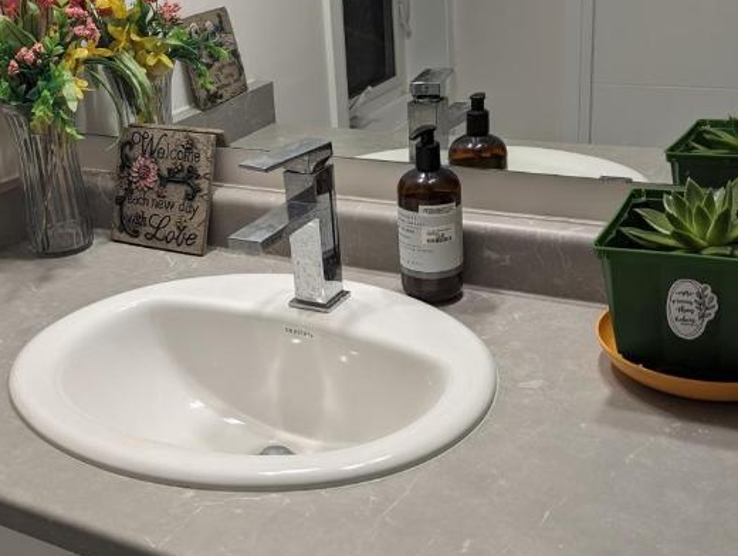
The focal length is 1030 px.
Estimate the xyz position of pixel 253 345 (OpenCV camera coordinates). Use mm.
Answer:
(-138, 80, 1223)

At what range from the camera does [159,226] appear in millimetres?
1421

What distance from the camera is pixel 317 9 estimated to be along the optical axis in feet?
4.24

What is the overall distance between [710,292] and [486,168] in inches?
14.5

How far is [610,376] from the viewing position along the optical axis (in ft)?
3.42

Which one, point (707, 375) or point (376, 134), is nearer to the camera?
point (707, 375)

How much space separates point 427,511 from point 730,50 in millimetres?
568

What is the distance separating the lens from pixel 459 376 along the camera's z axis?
102 cm

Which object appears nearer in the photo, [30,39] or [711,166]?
[711,166]

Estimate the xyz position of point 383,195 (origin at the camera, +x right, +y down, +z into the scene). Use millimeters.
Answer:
(18, -107, 1327)

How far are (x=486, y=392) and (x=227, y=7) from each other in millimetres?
690

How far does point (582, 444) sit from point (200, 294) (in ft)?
1.72

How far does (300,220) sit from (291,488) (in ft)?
1.22

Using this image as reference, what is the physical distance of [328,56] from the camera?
4.28 ft

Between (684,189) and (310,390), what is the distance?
0.46 metres

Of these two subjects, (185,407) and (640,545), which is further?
(185,407)

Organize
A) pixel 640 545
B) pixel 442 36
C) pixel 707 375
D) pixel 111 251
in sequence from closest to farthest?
pixel 640 545, pixel 707 375, pixel 442 36, pixel 111 251

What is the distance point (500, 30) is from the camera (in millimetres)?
1159

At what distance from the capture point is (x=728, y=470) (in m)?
0.89

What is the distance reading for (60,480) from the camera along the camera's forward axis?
917 millimetres

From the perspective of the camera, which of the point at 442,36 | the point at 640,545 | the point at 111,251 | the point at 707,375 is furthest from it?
the point at 111,251

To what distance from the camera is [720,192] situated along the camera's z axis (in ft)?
3.42

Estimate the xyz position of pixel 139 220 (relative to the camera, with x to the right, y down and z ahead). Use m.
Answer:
(-0.32, -0.08, 1.44)
